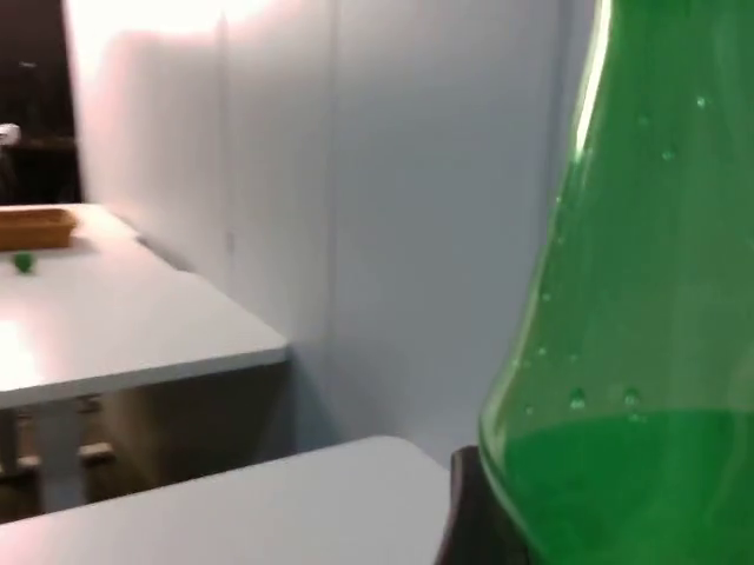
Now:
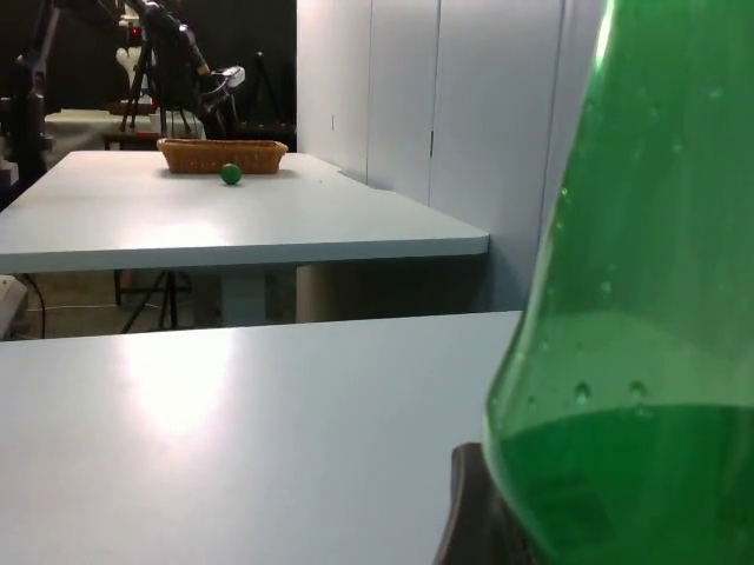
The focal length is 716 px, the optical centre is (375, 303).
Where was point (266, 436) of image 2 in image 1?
out of view
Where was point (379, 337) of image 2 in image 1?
[202, 502]
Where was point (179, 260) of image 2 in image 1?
out of view
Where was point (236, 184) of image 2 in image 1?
[28, 271]
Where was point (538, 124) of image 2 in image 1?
[324, 263]
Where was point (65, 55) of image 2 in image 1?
out of view
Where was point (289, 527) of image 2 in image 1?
out of view
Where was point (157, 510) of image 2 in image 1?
out of view
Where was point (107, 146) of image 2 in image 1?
out of view
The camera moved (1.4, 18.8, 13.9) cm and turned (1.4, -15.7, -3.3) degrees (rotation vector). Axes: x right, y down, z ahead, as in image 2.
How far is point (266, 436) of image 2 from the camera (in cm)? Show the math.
Same point in image 1: out of view, so can't triangulate
Estimated depth: about 43.6 cm
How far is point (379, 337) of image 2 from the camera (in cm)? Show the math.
Same point in image 1: (202, 502)
Lens distortion: small
Corrected for the turn = (202, 502) rotated by (-1.4, 15.7, 3.3) degrees = (390, 510)
Shift in y = 510 - 337 = 173 px
Pixels from centre = 510 - 303 = 207 px
Depth = (focal length * move down - pixels from centre * move ahead) / shift = (716 * 18.8 - 207 * 13.9) / 173 = (13460.8 - 2877.3) / 173 = 10583.5 / 173 = 61.2 cm
